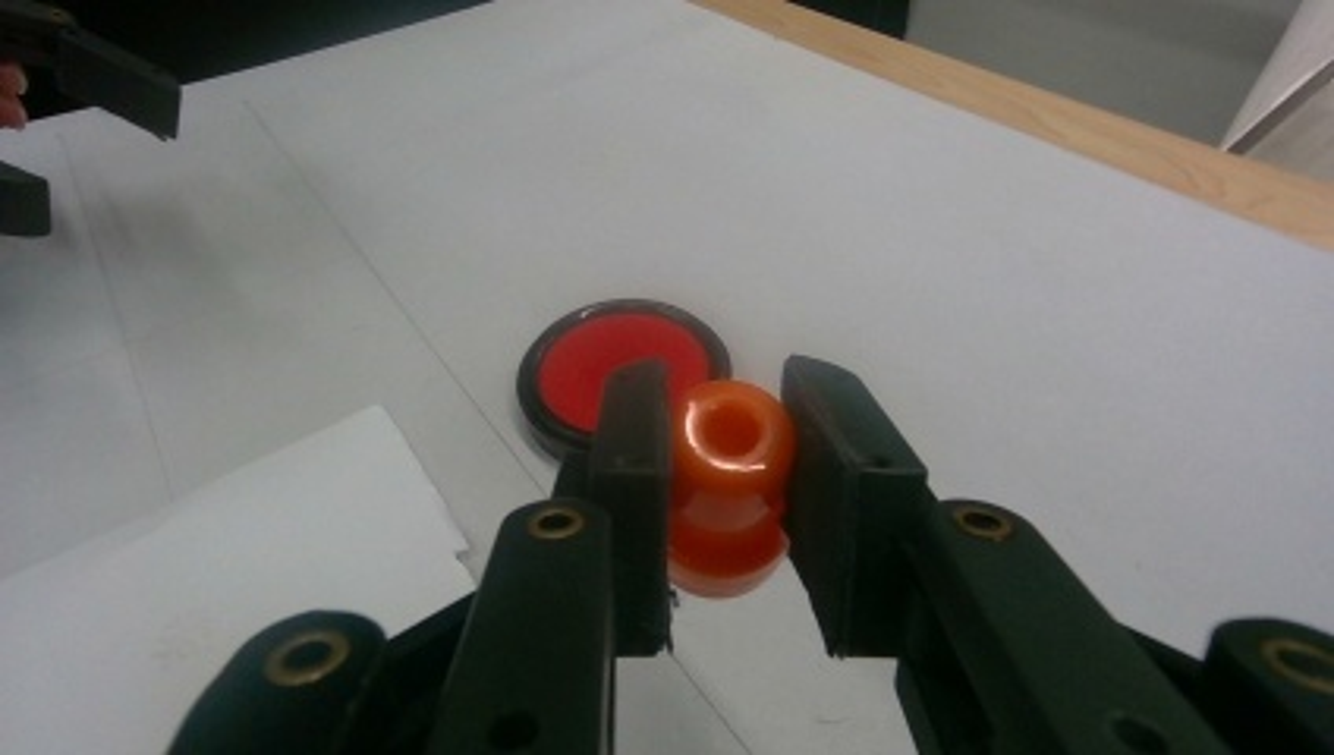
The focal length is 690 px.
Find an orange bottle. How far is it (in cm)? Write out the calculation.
Position in the image: (734, 438)
Opposite edges: (727, 597), (736, 383)
Size in pixels = √((736 − 727)² + (597 − 383)²) = 214 px
Physical size ≈ 3.0 cm
Distance = focal length × physical size / size in pixels = 690 × 3.0 / 214 = 9.7 cm
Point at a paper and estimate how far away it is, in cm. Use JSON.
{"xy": [322, 530], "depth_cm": 19.9}
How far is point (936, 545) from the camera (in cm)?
6.7
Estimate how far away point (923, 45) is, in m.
1.55
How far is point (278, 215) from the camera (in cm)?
31.9
